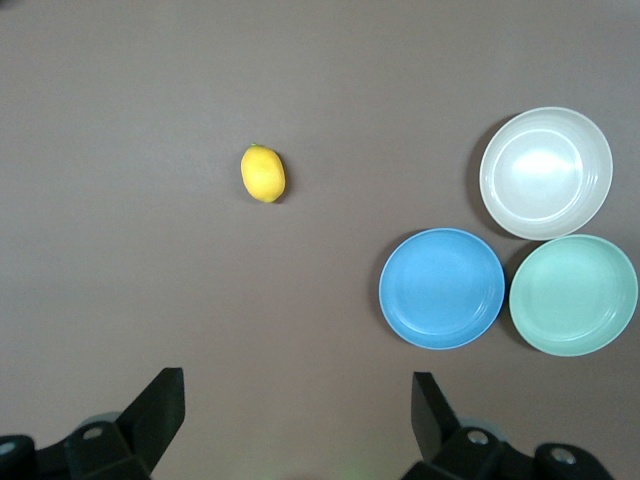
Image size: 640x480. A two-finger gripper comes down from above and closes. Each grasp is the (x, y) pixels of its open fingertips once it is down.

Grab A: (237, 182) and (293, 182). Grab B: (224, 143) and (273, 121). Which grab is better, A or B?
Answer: A

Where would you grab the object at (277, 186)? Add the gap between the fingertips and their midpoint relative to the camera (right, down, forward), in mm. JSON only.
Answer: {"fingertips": [[238, 173], [291, 172]], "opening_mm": 82, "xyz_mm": [-89, -108, 592]}

